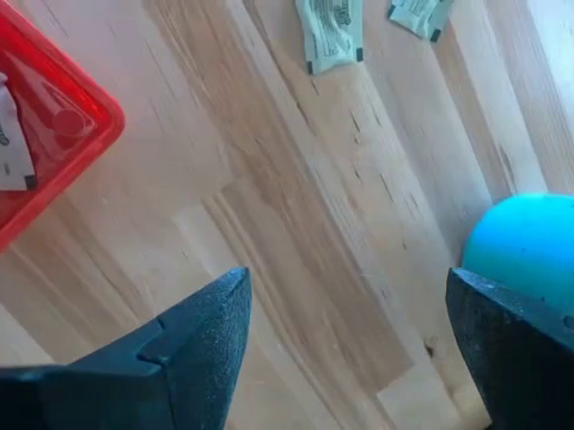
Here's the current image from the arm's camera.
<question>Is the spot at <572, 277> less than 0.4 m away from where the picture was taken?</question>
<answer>Yes.</answer>
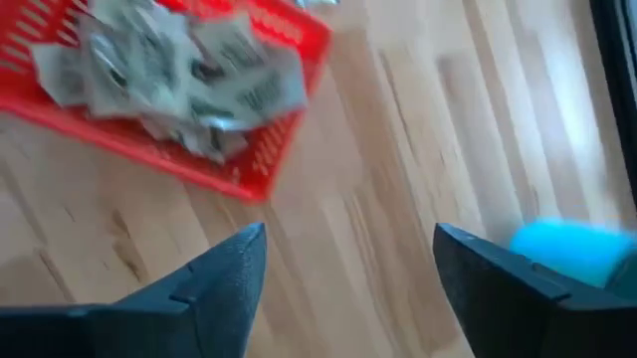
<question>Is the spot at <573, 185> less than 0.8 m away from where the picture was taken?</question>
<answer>Yes.</answer>
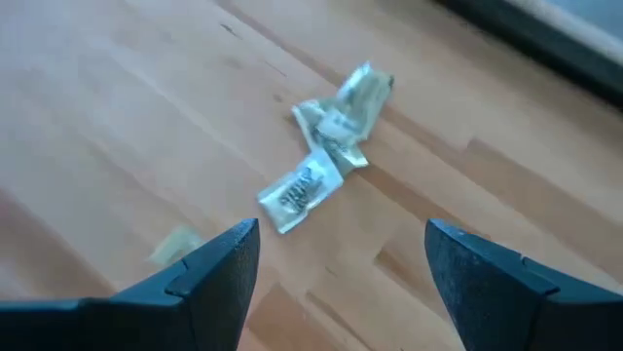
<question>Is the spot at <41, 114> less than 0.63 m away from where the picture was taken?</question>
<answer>Yes.</answer>
